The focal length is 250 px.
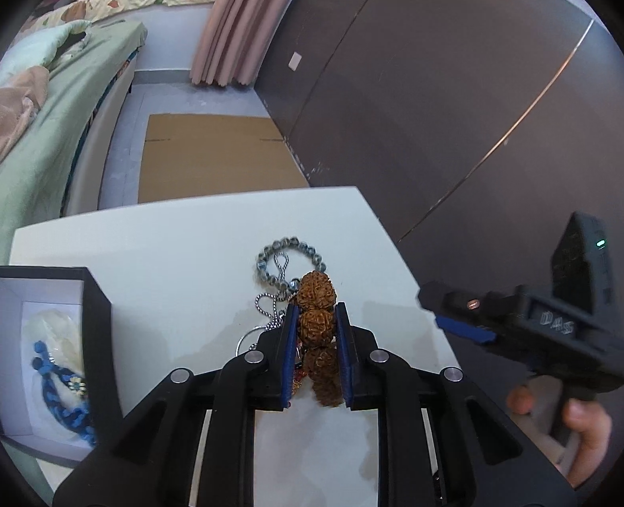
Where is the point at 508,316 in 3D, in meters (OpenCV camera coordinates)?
(0.096, 0.032, 0.089)

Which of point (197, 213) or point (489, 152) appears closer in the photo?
point (197, 213)

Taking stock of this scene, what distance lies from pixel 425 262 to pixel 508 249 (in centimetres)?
25.2

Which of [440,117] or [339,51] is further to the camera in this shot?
[339,51]

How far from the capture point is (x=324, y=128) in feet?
2.967

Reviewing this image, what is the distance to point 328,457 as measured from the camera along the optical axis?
146 millimetres

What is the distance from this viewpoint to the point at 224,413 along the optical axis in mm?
50

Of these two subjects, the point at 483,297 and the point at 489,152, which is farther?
the point at 489,152

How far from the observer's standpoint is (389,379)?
0.212 ft

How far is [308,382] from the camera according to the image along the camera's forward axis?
17.9 cm

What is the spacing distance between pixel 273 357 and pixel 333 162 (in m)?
0.910

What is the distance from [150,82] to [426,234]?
1715mm

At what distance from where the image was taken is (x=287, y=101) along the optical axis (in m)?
1.084

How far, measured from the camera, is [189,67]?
1.069 m

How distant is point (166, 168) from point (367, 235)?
828mm

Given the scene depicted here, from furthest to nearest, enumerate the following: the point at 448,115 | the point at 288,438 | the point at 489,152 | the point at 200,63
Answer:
the point at 200,63 > the point at 448,115 > the point at 489,152 > the point at 288,438

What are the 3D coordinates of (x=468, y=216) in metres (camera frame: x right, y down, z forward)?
(0.394, -0.092, 0.523)

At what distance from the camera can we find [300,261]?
240 mm

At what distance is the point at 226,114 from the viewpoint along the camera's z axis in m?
1.098

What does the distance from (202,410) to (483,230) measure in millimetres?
638

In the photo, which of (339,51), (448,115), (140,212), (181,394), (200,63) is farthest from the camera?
(200,63)

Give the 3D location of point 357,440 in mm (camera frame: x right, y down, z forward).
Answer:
(39, 161, 162)

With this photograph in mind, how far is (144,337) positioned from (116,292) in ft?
0.145
